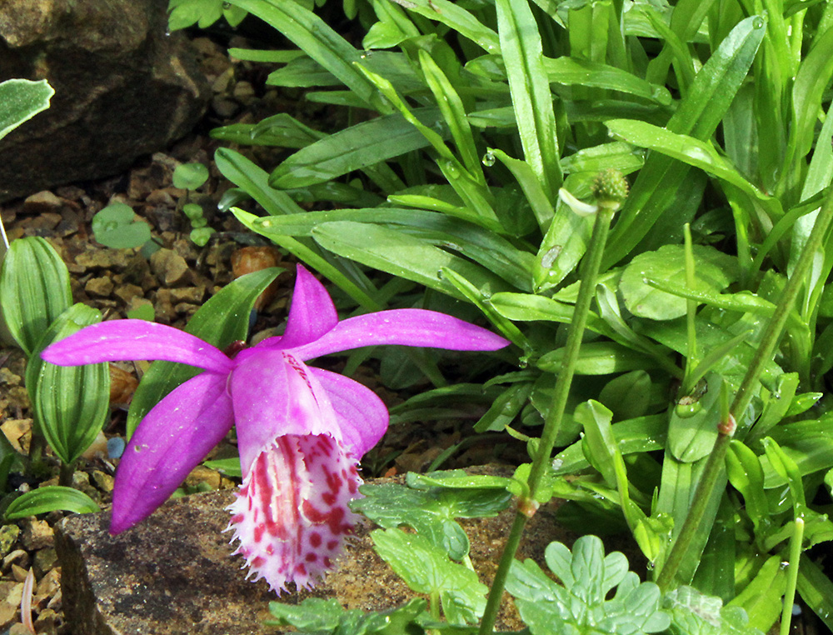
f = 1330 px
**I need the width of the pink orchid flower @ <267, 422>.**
2.8 in

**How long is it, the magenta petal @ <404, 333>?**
1.6 in

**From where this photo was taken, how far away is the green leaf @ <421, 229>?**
11.5 in

